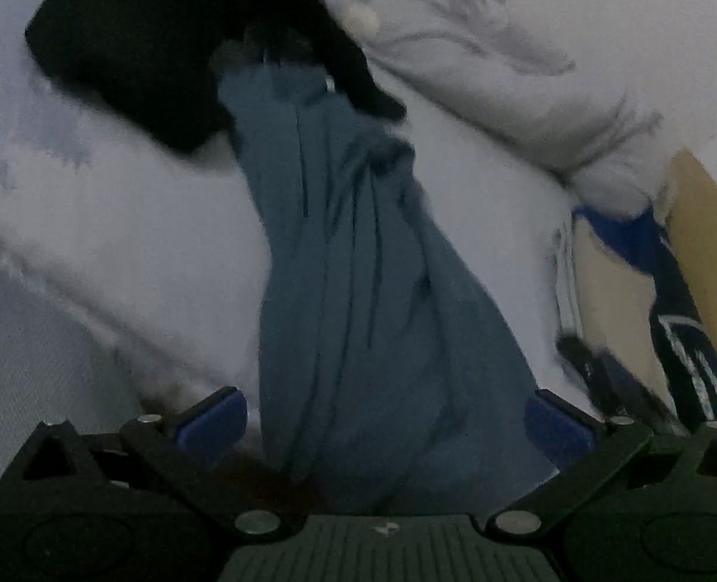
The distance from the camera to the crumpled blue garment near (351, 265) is 42.4 cm.
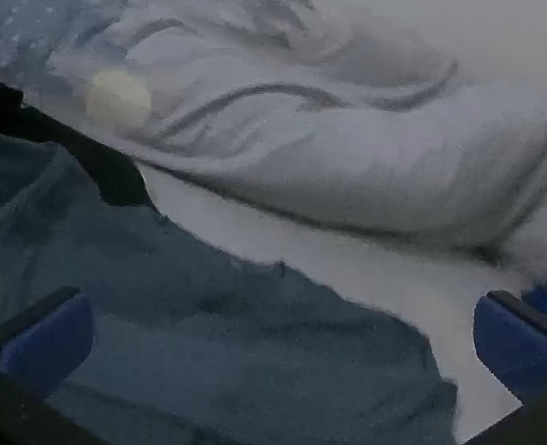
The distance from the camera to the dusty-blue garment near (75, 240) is 42.9 cm.
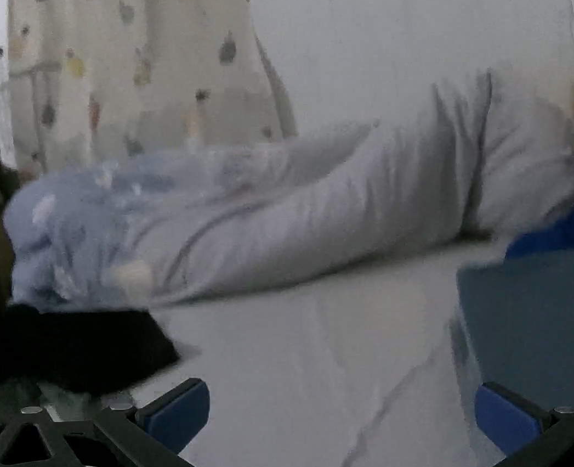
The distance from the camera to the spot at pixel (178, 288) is 74.6 cm.
